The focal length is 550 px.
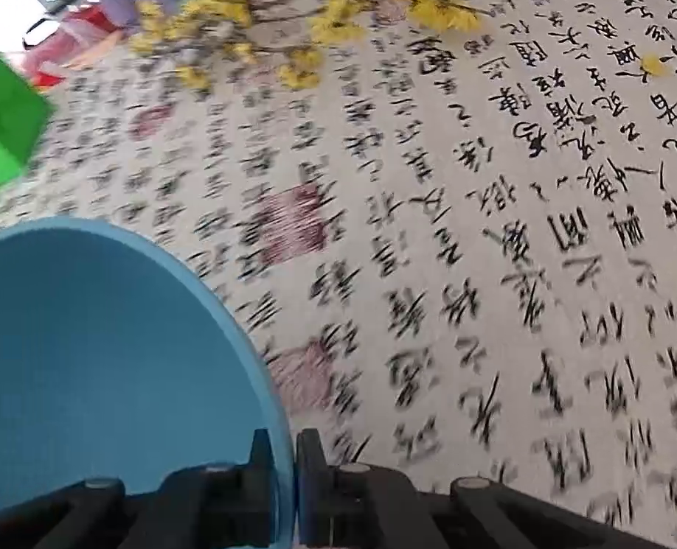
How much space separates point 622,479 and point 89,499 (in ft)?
0.60

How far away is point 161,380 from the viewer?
167 mm

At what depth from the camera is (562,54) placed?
28.9 centimetres

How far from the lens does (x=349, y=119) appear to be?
0.32 metres

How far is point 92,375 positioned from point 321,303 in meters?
0.12

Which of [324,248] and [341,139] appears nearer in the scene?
[324,248]

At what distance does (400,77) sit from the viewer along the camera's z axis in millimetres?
327

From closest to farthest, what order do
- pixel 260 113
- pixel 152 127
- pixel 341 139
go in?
pixel 341 139
pixel 260 113
pixel 152 127

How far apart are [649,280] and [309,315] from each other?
160 mm

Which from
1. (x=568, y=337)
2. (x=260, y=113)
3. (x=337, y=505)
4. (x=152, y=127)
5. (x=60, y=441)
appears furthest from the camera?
(x=152, y=127)

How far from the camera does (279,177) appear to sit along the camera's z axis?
1.050ft

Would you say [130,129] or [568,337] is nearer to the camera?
[568,337]

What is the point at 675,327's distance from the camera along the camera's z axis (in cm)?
19.6

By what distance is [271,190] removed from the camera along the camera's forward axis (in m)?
0.32

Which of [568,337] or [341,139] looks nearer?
[568,337]

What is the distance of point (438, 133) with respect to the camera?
291mm

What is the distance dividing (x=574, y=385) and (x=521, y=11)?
0.25m

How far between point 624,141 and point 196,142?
0.28 metres

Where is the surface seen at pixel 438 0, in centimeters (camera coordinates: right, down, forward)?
(6.4, -16.8, 30.3)

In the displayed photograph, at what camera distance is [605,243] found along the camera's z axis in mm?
226

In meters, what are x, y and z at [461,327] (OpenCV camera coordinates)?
(0.053, 0.022, 0.233)

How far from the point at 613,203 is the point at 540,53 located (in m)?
0.12

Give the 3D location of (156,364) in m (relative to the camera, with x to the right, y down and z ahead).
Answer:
(-0.058, 0.028, 0.166)
